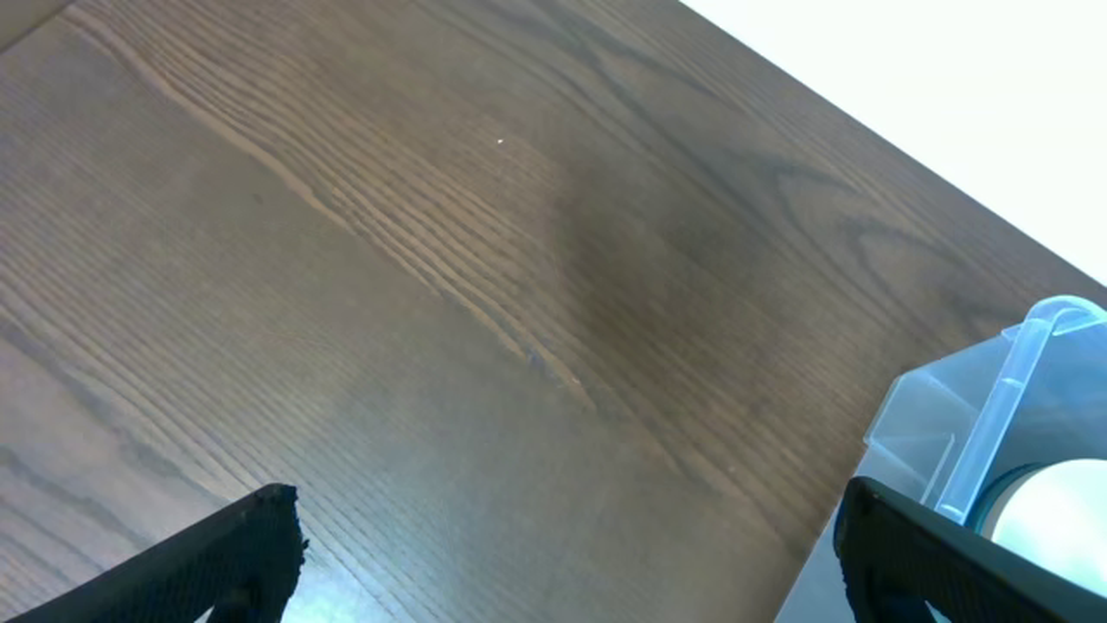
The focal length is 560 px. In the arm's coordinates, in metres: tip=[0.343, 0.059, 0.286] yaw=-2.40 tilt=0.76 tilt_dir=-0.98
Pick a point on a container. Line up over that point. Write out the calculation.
Container: at (997, 409)
Where the gripper would land: (488, 489)
Offset right in the image ~ 0.255 m
Offset up in the image ~ 0.043 m
Image right, in the arm's axes = (cos(yaw), sin(yaw)) = (cos(-2.40), sin(-2.40)) = (-0.737, -0.675)
Image up, in the arm's axes = (-sin(yaw), cos(yaw)) = (0.675, -0.737)
Move = offset right * image right + offset up * image up = 0.255 * (-0.737, -0.675) + 0.043 * (0.675, -0.737) = (-0.159, -0.204) m
Goal = tip + move = (0.343, 0.059) + (-0.159, -0.204) = (0.184, -0.145) m
Distance to move = sqrt((-0.159)**2 + (-0.204)**2) = 0.259 m
Already lined up (within 0.02 m)? 0.259 >= 0.02, so no
